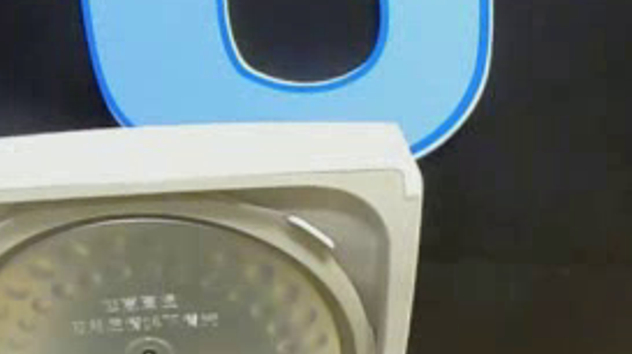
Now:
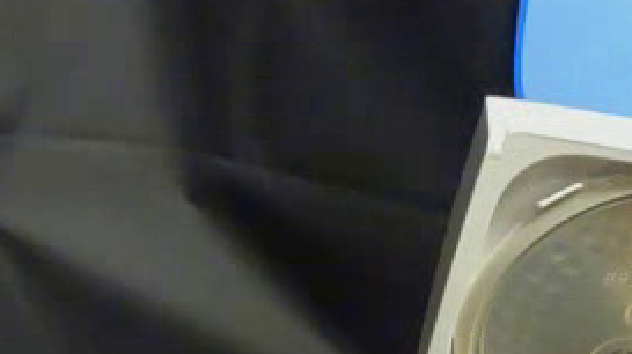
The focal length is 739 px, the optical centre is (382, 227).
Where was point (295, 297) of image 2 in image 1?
hidden
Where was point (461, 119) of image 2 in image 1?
hidden
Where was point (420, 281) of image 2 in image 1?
hidden
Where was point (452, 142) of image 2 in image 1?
hidden
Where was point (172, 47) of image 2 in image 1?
out of view
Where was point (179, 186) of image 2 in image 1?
out of view
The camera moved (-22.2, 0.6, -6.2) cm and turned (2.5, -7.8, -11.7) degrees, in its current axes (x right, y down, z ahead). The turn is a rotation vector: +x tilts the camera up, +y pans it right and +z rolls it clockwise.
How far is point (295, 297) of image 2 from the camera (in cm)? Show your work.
Same point in image 1: hidden, so can't triangulate
Depth ≈ 78.0 cm
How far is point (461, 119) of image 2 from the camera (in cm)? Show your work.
Same point in image 1: hidden, so can't triangulate
Depth ≈ 63.3 cm
